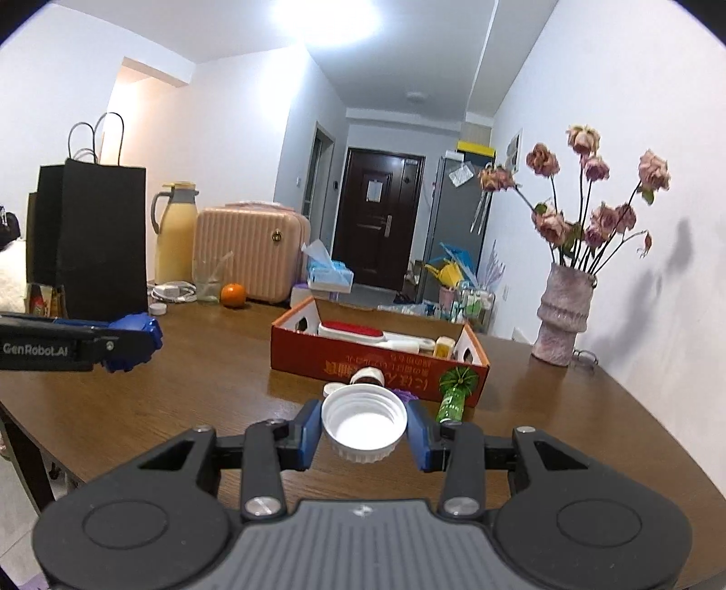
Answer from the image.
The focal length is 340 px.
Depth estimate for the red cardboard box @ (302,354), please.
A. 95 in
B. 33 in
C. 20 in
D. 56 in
C.
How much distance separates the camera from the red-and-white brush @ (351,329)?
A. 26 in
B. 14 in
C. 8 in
A.
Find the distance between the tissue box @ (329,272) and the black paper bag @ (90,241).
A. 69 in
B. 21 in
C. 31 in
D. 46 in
B.
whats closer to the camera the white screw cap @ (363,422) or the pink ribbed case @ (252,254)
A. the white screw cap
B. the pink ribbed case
A.
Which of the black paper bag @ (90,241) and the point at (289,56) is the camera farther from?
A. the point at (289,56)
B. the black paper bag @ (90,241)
A.
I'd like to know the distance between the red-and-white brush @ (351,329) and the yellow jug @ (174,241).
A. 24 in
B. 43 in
A.
